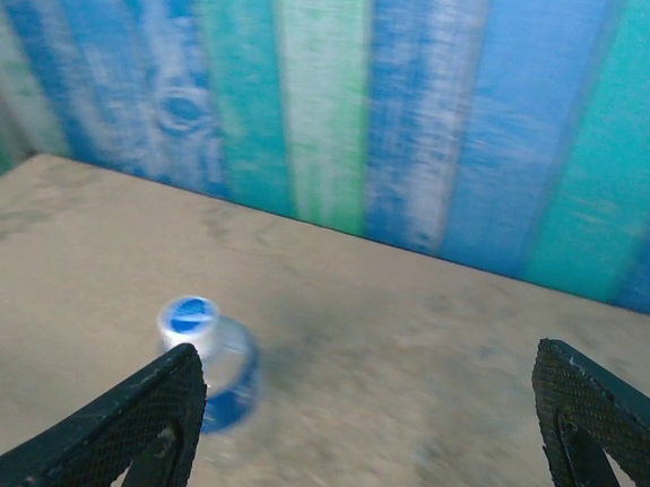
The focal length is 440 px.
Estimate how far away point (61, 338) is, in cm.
42.3
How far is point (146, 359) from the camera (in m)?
0.407
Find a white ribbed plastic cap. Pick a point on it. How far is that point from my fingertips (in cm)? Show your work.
Where the fingertips would meet: pixel (368, 365), depth: about 9.6 cm
White ribbed plastic cap: pixel (189, 319), depth: about 25.2 cm
Ahead = object depth - fingertip depth = 25.2 - 9.6 = 15.6 cm
Right of the fingertips: about -10.0 cm
Down from the fingertips: about 2.7 cm
Total distance = sqrt(ahead^2 + right^2 + down^2) = sqrt(15.6^2 + (-10.0)^2 + 2.7^2) = 18.7 cm
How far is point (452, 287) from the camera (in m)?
0.473
